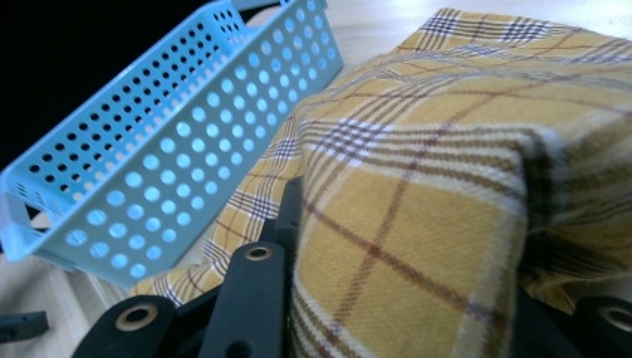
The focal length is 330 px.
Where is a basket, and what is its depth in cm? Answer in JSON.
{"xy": [130, 175], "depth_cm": 20.1}
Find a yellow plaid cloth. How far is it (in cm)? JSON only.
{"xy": [446, 157], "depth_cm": 5.6}
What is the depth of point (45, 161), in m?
0.325
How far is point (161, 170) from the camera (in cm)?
21.5
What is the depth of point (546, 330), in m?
0.058
